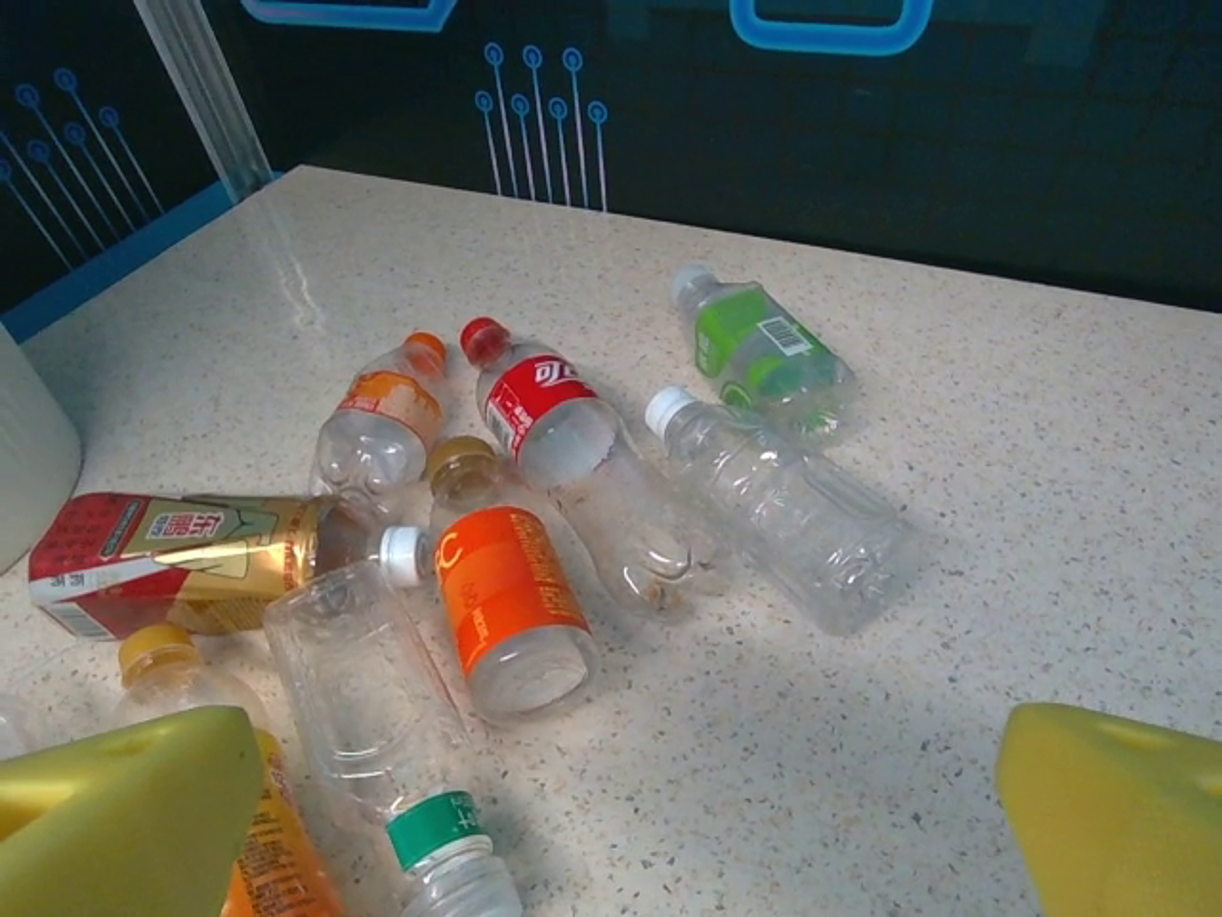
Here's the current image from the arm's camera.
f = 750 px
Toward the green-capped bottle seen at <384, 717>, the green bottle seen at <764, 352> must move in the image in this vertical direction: down.
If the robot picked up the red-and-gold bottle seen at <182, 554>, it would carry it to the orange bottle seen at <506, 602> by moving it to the right in the frame.
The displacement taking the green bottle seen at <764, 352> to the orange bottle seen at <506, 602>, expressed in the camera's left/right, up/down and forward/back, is 13.0 centimeters to the left, 12.1 centimeters down and 10.6 centimeters back.
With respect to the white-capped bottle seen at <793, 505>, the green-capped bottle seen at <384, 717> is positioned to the left in the frame.
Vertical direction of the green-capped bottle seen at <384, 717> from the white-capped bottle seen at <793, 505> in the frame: down
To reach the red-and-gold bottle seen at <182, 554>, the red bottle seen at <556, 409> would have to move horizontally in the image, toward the left.
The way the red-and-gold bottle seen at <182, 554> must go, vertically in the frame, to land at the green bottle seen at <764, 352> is up.
